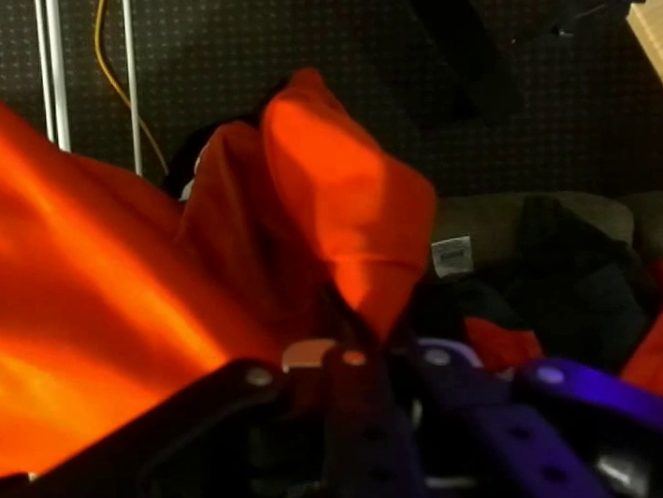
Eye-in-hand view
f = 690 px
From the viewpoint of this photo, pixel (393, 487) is 8.8 cm away.
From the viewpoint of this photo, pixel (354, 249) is 16.2 cm away.
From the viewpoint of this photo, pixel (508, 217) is 86.2 cm away.
